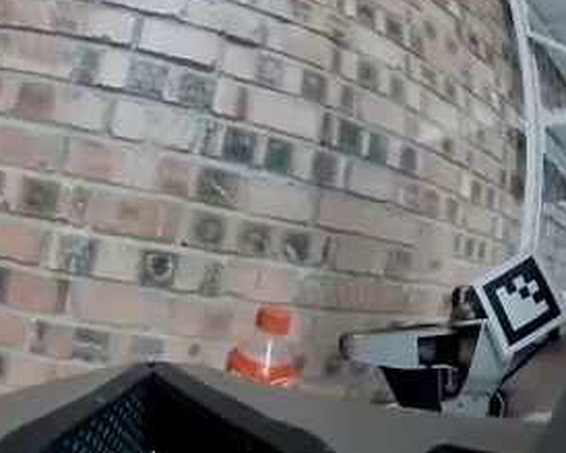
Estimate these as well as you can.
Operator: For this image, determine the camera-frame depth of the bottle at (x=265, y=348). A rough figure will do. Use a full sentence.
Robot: Measured from the camera, the bottle at (x=265, y=348) is 0.30 m away.
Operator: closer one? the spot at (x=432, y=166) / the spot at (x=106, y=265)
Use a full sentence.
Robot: Between the spot at (x=432, y=166) and the spot at (x=106, y=265), the lens is nearest to the spot at (x=106, y=265).
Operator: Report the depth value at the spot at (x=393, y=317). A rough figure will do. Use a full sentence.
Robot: The distance from the camera to the spot at (x=393, y=317) is 0.61 m.
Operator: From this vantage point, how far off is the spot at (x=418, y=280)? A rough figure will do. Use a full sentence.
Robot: The spot at (x=418, y=280) lies at roughly 0.64 m from the camera.
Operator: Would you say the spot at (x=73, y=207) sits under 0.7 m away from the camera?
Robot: Yes.
